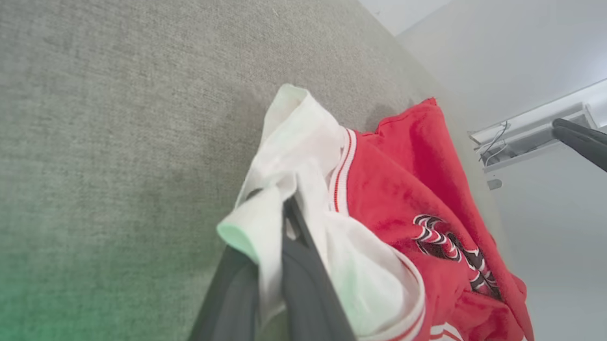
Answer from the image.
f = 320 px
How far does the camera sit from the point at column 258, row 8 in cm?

20.7 cm

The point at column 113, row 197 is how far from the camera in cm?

11.0 cm

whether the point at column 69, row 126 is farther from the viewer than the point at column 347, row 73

No

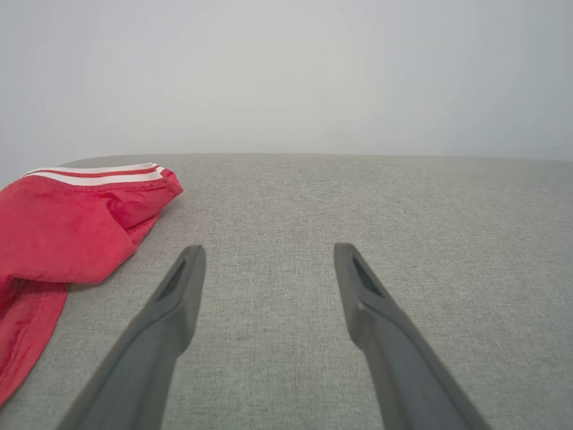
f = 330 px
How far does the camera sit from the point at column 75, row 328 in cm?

21.9 cm

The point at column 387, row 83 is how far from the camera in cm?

55.0 cm

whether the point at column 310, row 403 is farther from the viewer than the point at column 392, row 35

No

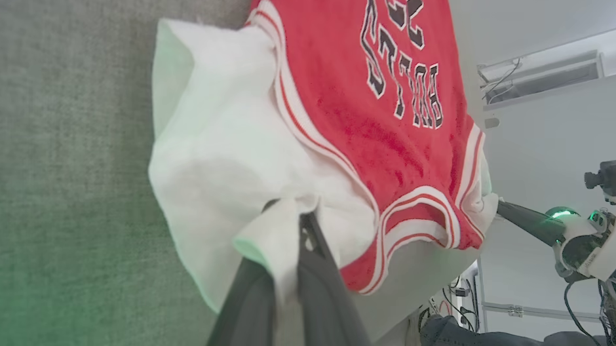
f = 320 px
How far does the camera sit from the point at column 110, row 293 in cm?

11.7 cm

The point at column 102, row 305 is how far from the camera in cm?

11.6 cm

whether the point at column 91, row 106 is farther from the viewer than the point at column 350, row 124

No

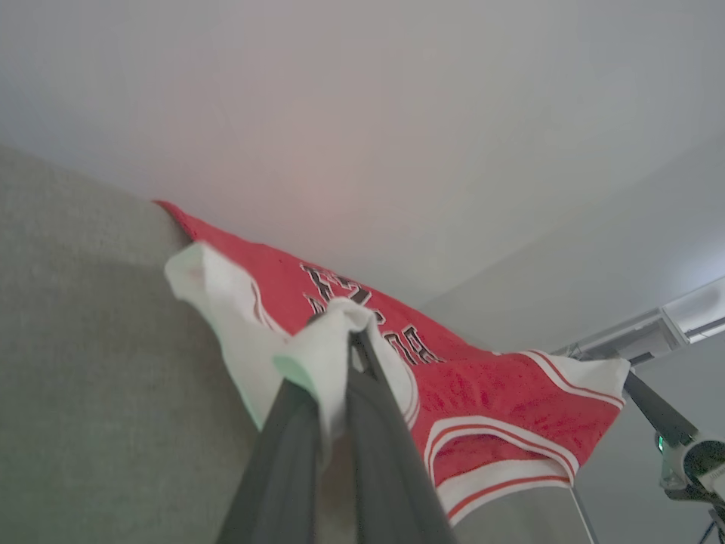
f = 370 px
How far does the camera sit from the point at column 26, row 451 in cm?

14.8 cm

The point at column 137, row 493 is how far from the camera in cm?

17.0 cm

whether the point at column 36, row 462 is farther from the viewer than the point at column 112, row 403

No

